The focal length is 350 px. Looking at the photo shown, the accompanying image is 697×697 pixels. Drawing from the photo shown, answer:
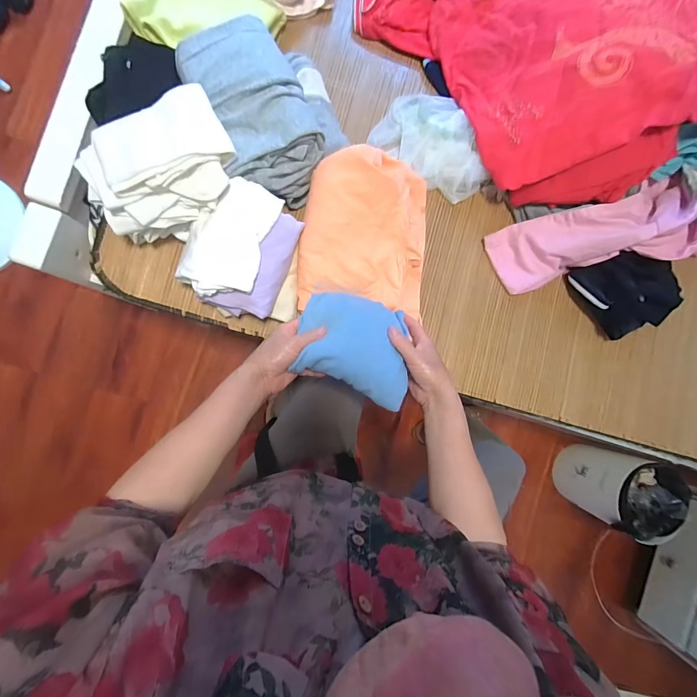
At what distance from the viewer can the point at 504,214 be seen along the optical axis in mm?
728

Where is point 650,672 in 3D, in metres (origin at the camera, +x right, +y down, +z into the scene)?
(0.988, 1.061, 1.126)

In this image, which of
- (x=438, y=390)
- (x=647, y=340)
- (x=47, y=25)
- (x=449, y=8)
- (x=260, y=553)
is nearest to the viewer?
(x=260, y=553)

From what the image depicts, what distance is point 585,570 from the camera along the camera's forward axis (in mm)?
1154

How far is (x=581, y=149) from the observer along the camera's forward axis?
601 millimetres

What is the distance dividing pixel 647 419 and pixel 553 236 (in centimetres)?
44.5

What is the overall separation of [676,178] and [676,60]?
252 mm

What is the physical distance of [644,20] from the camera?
0.561 m

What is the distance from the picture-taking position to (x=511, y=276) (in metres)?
0.706

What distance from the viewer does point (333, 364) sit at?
45.8 centimetres

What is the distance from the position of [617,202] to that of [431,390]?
0.529m

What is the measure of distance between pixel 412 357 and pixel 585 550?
1156 millimetres

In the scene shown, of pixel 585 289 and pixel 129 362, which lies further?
pixel 129 362

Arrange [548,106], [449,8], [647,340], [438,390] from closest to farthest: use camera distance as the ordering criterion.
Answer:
[438,390]
[548,106]
[449,8]
[647,340]

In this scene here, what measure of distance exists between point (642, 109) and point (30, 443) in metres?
1.533

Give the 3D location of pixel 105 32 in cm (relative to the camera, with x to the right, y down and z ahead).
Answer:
(-38.0, -49.3, 55.2)

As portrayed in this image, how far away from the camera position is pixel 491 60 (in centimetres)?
66.1

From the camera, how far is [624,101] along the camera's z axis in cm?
55.8

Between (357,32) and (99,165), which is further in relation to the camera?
(357,32)

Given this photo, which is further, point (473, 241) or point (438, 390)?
point (473, 241)

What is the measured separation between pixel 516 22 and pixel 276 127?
505 mm

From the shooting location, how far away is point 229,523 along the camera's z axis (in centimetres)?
27.7

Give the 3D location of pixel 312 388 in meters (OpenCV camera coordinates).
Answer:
(-0.065, 0.072, 0.621)
